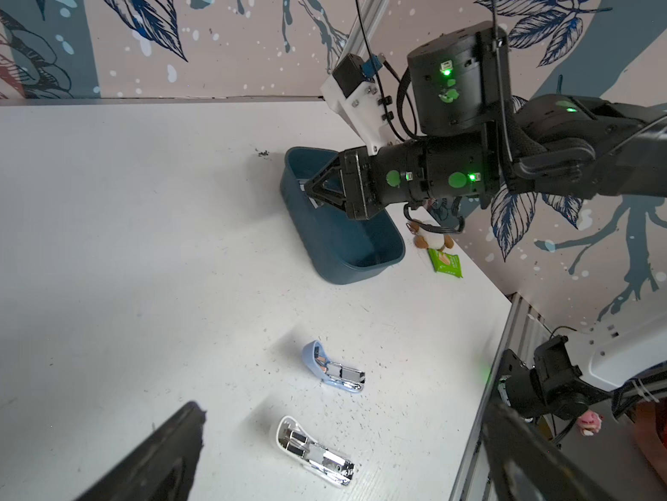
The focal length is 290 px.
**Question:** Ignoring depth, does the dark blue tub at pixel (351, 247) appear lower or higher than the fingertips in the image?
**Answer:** higher

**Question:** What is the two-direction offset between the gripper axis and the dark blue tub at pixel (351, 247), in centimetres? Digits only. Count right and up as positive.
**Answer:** [2.2, -14.4]

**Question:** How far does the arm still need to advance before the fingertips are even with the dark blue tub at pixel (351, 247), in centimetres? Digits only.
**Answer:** 40.7

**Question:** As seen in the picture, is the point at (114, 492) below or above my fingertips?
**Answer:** below

